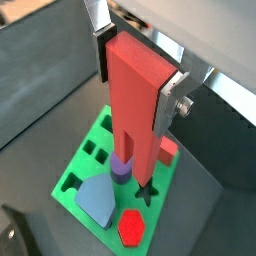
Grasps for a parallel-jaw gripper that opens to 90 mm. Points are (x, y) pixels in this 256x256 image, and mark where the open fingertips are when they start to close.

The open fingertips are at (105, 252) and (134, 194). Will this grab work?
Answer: No

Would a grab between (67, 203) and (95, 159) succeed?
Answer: No

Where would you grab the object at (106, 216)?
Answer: [[75, 218], [119, 185]]

